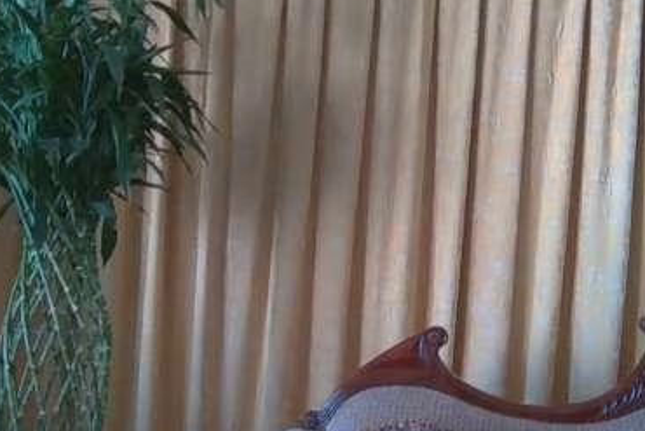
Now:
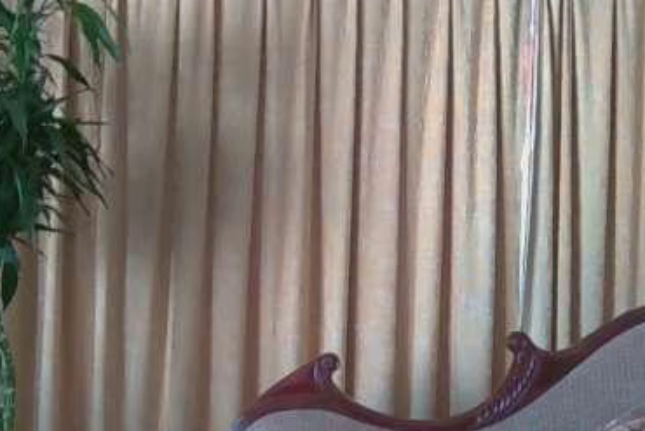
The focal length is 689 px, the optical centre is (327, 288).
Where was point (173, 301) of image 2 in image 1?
[275, 264]
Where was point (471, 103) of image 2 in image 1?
[611, 52]
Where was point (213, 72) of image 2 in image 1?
[324, 21]
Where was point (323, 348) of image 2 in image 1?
[430, 320]
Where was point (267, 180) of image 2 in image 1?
[377, 138]
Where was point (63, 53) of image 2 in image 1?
[171, 4]
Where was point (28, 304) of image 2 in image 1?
[130, 261]
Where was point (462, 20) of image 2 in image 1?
out of view
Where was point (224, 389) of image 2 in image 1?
[323, 359]
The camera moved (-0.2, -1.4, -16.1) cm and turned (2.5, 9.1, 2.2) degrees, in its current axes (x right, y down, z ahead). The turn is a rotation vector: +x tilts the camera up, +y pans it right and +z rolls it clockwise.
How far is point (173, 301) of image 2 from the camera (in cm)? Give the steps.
Same point in image 1: (275, 264)
Lens distortion: small
With the camera's turn undone = (275, 264) rotated by (-2.5, -9.1, -2.2) degrees = (162, 298)
Parallax in x = 162 - 173 = -11 px
Pixels from centre = 162 - 327 = -165 px
Depth = (focal length * move right - pixels from centre * move ahead) / parallax = (689 * (-0.2) - (-165) * (-16.1)) / (-11) = (-137.8 - 2656.5) / (-11) = -2794.3 / (-11) = 254.0 cm
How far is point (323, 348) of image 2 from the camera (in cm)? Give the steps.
Same point in image 1: (430, 320)
Lens distortion: small
With the camera's turn undone = (430, 320) rotated by (-2.5, -9.1, -2.2) degrees = (322, 348)
Parallax in x = 322 - 323 = -1 px, too small to triangulate
Depth by eye: about 251.4 cm
